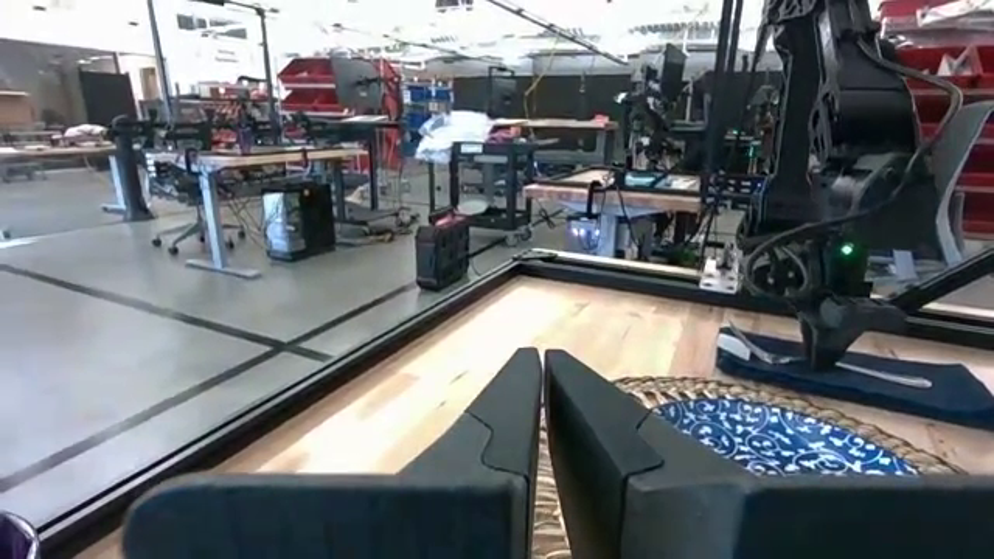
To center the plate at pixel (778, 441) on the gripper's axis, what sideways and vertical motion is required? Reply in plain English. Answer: I'd say 20.3 cm to the right and 19.1 cm down.
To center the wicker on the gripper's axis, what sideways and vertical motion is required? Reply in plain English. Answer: I'd say 13.8 cm to the right and 20.4 cm down.
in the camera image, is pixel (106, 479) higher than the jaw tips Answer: No.
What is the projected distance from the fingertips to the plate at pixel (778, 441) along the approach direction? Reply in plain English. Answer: It's 22.4 cm.
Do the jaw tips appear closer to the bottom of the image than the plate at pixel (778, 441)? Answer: No.
